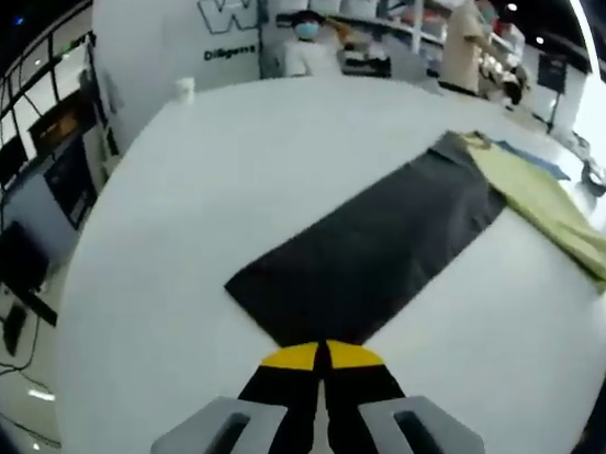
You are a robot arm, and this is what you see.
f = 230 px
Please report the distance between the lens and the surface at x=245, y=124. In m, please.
0.395 meters.
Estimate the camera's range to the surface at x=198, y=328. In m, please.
0.134 meters.
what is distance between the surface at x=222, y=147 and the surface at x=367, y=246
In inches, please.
10.4 inches.
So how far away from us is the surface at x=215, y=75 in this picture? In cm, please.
196.3 centimeters.
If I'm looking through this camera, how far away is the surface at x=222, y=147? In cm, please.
32.5 centimeters.
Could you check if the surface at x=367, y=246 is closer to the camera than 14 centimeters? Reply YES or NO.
NO.
